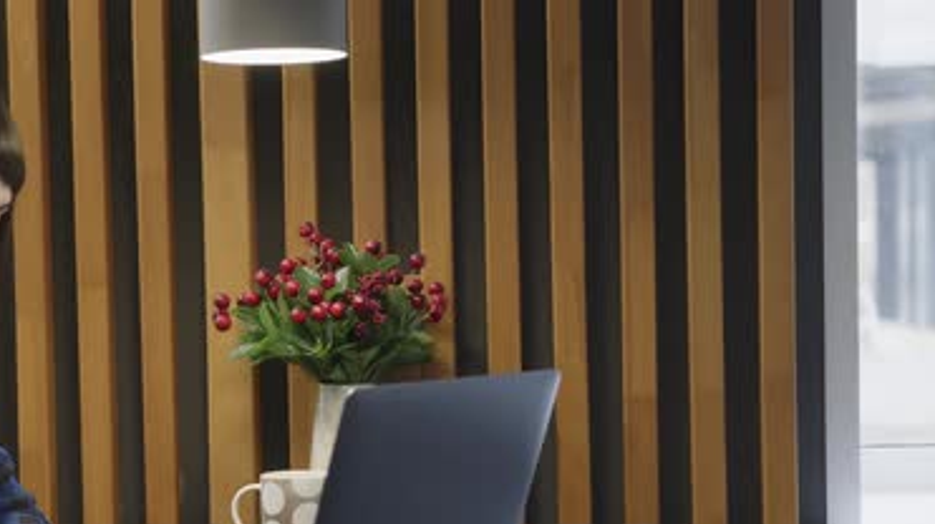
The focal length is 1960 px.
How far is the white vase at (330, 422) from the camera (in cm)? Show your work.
Edges: (356, 384), (309, 469)
Physical span ≈ 14.3 cm
Apparent span = √((356 − 309)² + (469 − 384)²) = 97 px
Distance = focal length × physical span / apparent span = 1960 × 14.3 / 97 = 288.9 cm
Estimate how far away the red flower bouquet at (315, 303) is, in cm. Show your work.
Edges: (214, 297), (431, 359)
Physical span ≈ 33.5 cm
Apparent span = √((431 − 214)² + (359 − 297)²) = 226 px
Distance = focal length × physical span / apparent span = 1960 × 33.5 / 226 = 290.5 cm
